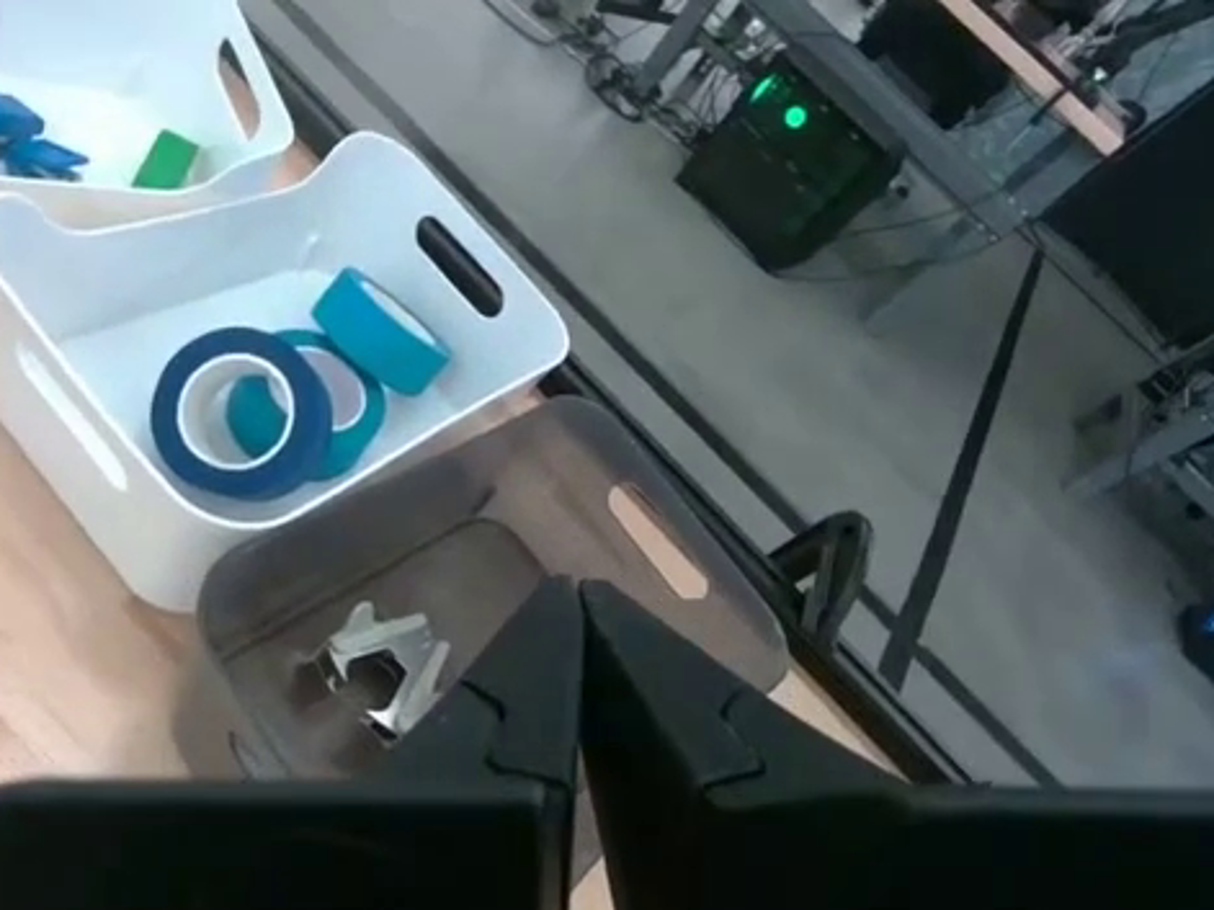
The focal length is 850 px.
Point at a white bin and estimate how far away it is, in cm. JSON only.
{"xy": [99, 297], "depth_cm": 32.2}
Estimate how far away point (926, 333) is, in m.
3.102
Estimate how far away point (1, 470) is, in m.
0.295
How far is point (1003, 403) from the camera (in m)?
3.107
